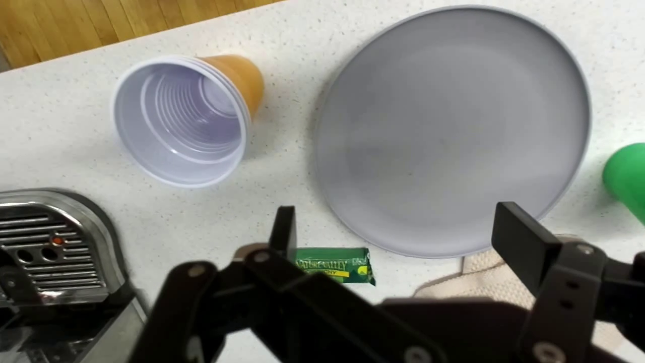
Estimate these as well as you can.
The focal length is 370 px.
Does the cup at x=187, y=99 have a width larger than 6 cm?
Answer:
Yep.
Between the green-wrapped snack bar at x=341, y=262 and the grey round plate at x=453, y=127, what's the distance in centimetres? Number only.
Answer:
19.7
